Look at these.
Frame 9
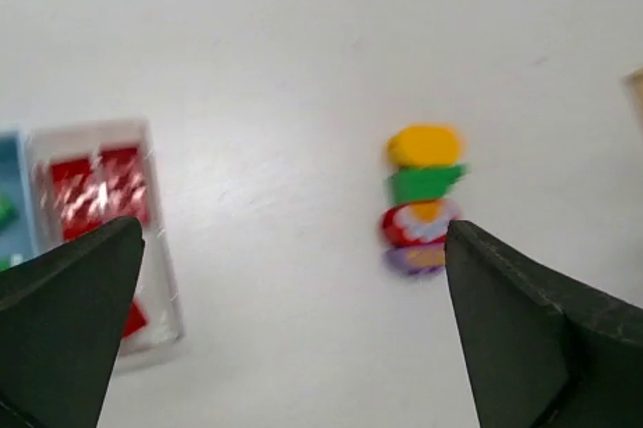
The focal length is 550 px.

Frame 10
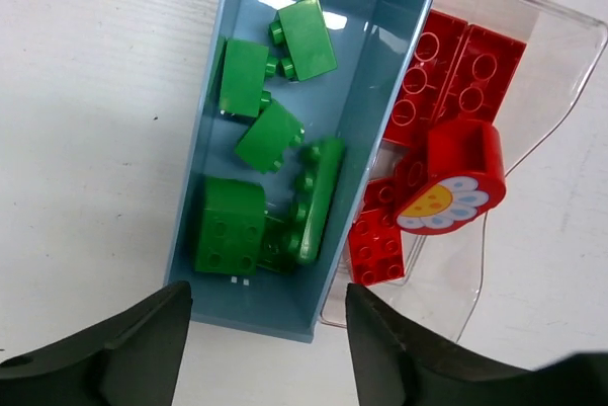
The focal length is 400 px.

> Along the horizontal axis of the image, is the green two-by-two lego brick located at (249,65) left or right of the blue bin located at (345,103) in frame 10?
left
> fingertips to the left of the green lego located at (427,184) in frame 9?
Yep
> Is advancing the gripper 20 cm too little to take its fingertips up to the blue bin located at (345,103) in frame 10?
Nope
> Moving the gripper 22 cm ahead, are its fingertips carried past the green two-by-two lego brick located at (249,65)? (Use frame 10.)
Yep
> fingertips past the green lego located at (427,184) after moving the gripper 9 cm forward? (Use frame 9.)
Nope
